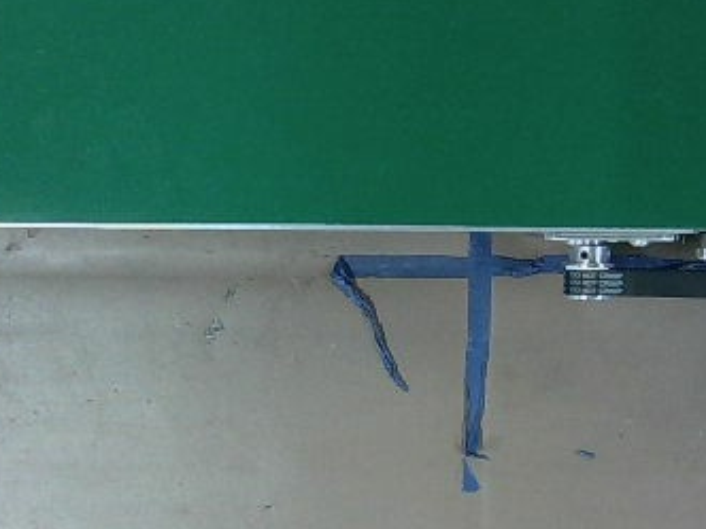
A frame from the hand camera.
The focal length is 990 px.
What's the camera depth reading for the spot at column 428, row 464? 44.0 centimeters
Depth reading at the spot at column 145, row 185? 36.6 centimeters
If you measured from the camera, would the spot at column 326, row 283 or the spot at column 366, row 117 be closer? the spot at column 366, row 117
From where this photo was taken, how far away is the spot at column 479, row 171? 36.4 centimeters
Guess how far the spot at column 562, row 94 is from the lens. 36.3 centimeters
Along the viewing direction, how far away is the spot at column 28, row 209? 36.6 centimeters
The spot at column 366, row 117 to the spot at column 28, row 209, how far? 12.9 centimeters
